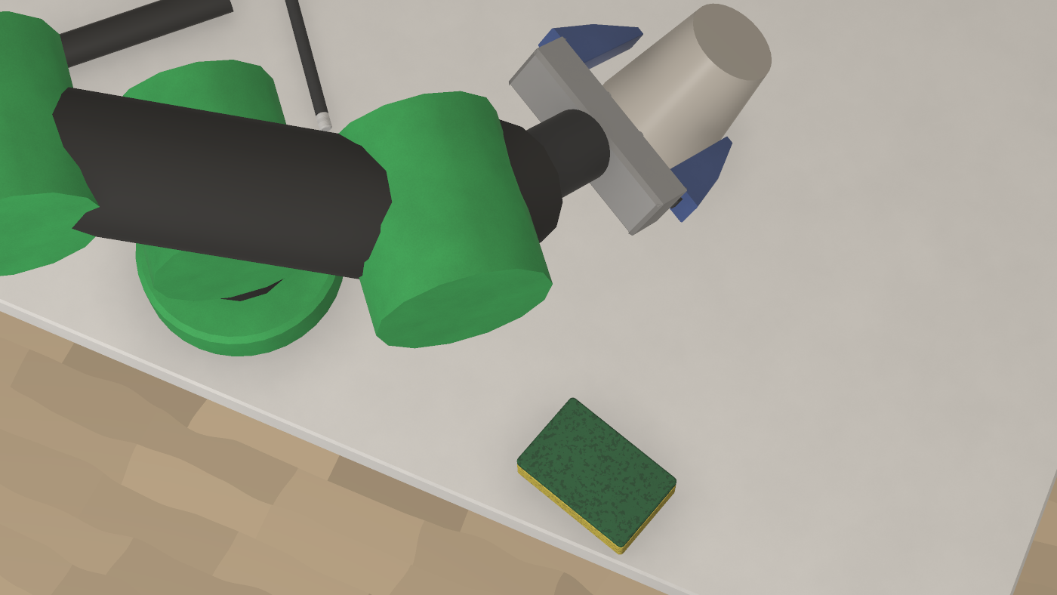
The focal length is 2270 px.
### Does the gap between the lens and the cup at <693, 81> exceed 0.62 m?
yes

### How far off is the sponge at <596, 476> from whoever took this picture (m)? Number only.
1.51

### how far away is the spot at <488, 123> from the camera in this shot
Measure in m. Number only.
1.35

